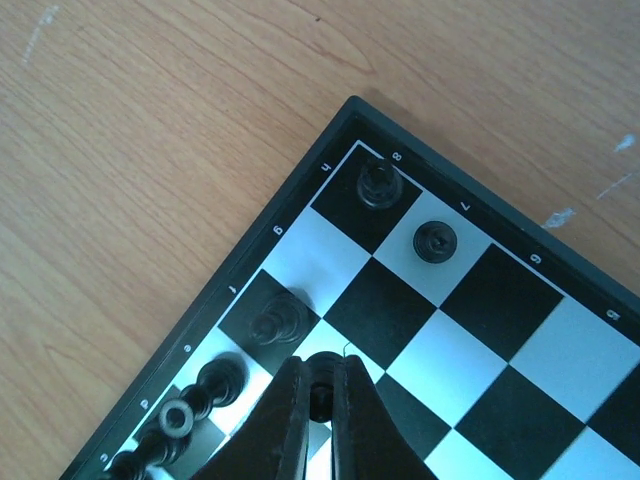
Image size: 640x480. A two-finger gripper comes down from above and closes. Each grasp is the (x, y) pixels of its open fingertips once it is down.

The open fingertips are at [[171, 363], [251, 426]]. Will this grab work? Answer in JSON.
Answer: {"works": true}

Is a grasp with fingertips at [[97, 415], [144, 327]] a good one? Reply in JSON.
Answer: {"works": false, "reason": "misses"}

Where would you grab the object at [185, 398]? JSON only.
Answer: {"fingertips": [[191, 434], [238, 340]]}

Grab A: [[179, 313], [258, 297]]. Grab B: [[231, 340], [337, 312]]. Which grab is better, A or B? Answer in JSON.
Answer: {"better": "B", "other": "finger_hits_object"}

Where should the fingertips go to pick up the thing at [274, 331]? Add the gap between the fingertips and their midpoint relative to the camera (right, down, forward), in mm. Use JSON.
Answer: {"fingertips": [[240, 331], [324, 312]], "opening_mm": 34, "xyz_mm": [-15, 32, 149]}

